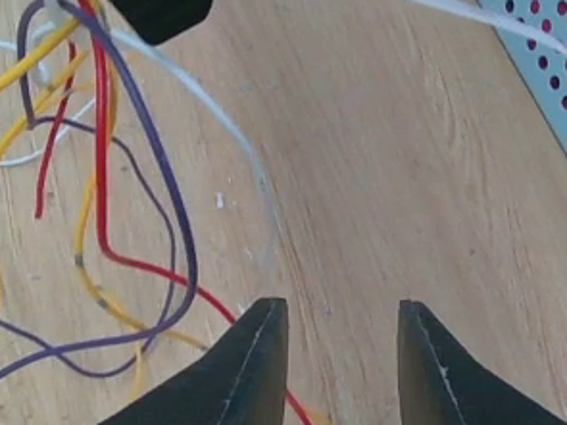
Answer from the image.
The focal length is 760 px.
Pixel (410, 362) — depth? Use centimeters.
11.9cm
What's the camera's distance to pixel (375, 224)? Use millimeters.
365mm
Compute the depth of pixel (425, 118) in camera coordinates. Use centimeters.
41.6cm
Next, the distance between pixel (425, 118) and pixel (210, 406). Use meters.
0.346m
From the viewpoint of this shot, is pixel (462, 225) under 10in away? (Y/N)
N
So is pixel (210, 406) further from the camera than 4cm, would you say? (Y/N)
Y
